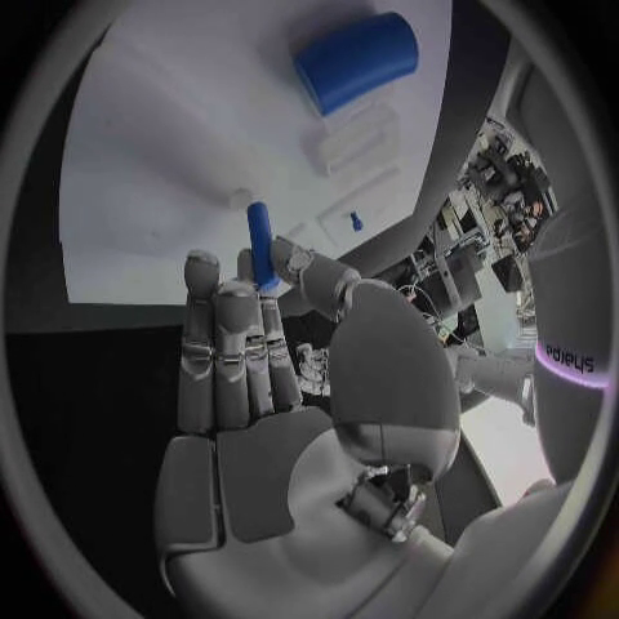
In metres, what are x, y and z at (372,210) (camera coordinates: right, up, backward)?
(0.099, 0.116, -0.230)

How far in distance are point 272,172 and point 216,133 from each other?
2.16 inches

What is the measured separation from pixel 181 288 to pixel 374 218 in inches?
11.94

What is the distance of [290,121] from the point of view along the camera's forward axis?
8.9 centimetres

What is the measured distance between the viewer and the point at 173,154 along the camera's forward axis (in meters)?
0.07

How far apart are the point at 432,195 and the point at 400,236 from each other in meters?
0.16

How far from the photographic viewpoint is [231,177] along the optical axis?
106mm

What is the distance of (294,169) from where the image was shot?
12.8 centimetres

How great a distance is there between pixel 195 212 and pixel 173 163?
4.3cm

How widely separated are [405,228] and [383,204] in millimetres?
199

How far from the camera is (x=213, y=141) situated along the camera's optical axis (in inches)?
3.01

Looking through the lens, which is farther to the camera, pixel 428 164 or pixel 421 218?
pixel 421 218

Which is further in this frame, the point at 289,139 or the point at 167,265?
the point at 167,265

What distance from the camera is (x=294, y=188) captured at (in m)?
0.15

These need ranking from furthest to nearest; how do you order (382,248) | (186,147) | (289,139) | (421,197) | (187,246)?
(382,248) > (421,197) > (187,246) > (289,139) > (186,147)

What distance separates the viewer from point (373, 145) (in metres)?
0.13

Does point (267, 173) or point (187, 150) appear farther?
point (267, 173)

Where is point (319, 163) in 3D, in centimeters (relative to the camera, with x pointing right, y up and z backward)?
(1.2, 10.1, -13.1)

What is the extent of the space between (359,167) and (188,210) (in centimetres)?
16.0

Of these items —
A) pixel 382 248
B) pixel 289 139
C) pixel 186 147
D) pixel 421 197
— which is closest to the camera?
pixel 186 147

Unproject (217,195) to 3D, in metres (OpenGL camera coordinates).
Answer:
(-0.067, 0.070, -0.113)

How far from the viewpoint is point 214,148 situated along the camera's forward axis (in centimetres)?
8.1

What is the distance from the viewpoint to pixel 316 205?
183mm
